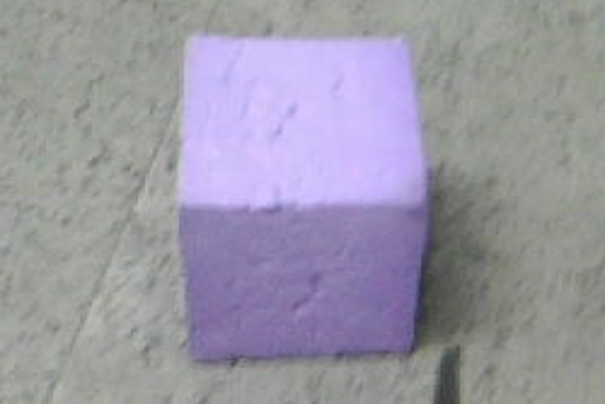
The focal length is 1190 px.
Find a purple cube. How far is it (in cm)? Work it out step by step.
Position in the image: (301, 131)
Edge pixels: (303, 42), (303, 354)
Size in pixels = 354 − 42 = 312 px
True size ≈ 8.0 cm
Depth = focal length × true size ÷ size in pixels = 1190 × 8.0 ÷ 312 = 30.5 cm
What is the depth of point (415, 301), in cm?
30.0
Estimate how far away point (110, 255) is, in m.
0.333
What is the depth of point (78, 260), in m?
0.331
